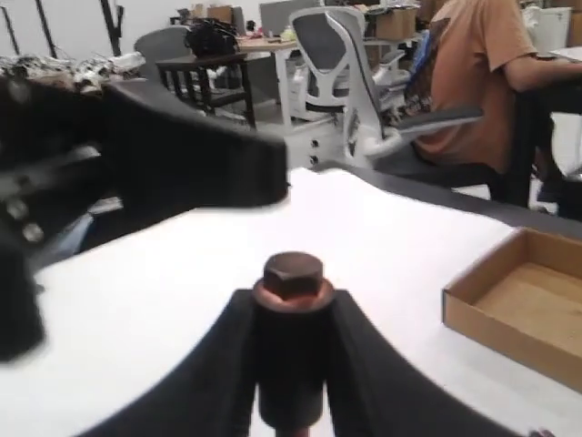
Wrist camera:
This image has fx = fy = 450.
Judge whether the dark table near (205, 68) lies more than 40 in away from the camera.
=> yes
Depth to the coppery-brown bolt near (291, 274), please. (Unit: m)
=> 0.105 m
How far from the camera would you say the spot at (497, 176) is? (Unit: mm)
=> 1531 mm
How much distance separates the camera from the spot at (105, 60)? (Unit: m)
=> 1.936 m
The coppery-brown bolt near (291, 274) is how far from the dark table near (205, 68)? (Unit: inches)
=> 80.7 in
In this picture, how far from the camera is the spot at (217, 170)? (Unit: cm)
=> 14.2 cm
